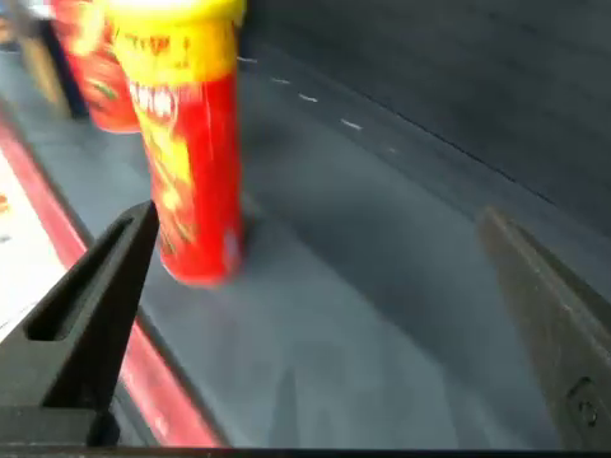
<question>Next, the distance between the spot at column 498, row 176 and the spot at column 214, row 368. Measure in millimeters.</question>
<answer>~317 millimeters</answer>
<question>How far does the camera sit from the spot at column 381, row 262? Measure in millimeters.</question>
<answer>~382 millimeters</answer>
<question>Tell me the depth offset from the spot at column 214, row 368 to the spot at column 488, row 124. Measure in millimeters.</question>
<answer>~101 millimeters</answer>
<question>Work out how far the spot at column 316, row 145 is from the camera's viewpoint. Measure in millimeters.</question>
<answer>~508 millimeters</answer>
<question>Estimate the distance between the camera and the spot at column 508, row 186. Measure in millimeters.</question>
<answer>~407 millimeters</answer>
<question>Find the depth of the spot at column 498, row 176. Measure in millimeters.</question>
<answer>~410 millimeters</answer>
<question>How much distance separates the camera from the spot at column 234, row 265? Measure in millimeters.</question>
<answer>~353 millimeters</answer>
